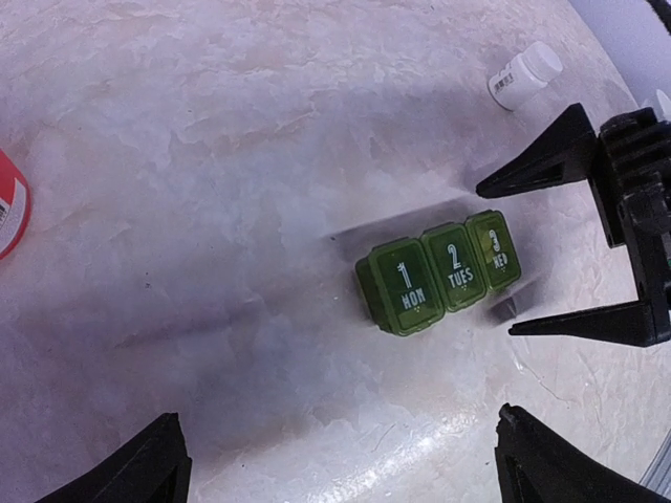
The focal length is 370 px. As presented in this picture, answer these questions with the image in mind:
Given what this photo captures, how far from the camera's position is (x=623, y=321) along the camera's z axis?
0.140 metres

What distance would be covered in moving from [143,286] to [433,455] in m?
0.164

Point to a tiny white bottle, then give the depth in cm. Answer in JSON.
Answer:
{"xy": [524, 77], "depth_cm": 22.9}

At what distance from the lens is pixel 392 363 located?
0.576ft

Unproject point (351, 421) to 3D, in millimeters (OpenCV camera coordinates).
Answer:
(7, 79, 161)

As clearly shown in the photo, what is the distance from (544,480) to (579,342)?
20.3 cm

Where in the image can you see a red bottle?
[8,204]

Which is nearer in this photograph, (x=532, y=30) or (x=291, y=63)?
(x=291, y=63)

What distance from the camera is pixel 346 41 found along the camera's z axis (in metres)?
0.225

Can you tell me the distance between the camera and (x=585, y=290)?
0.792 feet

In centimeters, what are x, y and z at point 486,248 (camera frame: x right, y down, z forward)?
(7.8, -0.2, 18.1)

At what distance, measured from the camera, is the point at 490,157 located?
23.8cm

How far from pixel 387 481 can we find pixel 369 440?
0.083ft

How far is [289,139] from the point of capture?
0.190 meters

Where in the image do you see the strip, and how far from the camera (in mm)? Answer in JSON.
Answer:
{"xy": [439, 275], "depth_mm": 169}

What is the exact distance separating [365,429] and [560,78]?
0.393 m

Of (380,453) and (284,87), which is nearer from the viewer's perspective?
(380,453)

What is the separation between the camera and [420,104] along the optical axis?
230 mm

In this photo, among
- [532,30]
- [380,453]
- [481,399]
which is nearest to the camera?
[380,453]

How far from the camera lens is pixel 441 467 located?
0.552ft
